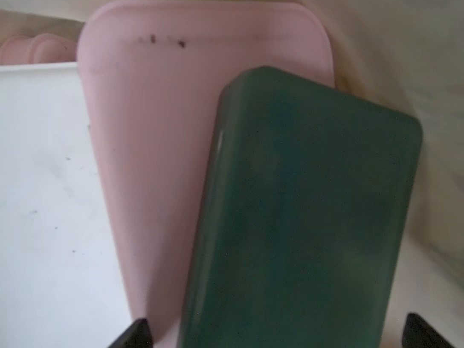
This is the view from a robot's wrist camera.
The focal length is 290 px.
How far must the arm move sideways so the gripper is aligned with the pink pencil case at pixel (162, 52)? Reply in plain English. 3.8 centimetres to the left, more or less.
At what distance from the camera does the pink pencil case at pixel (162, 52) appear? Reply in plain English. That's 9.9 centimetres.
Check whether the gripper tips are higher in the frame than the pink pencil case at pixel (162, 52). No.
